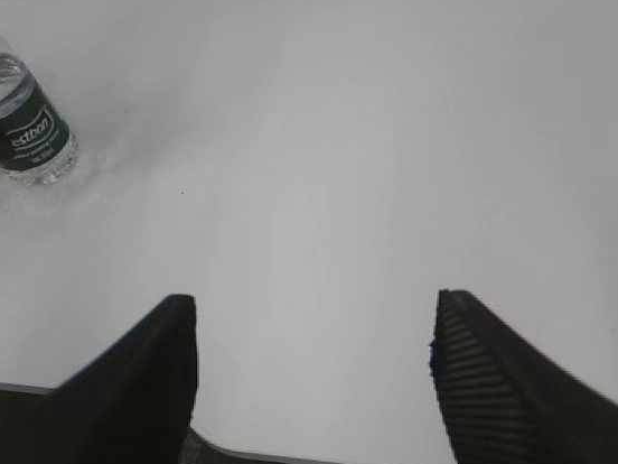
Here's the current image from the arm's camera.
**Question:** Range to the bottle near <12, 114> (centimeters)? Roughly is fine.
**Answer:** Around 37 cm.

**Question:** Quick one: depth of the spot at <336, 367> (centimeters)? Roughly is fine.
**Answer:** Around 35 cm.

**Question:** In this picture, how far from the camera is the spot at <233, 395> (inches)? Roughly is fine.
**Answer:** Around 14 in.

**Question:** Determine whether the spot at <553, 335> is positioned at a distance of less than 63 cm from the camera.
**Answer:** Yes.

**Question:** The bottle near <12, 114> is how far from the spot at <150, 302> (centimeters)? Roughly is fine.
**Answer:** Around 15 cm.

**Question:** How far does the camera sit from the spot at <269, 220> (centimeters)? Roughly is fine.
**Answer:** Around 42 cm.

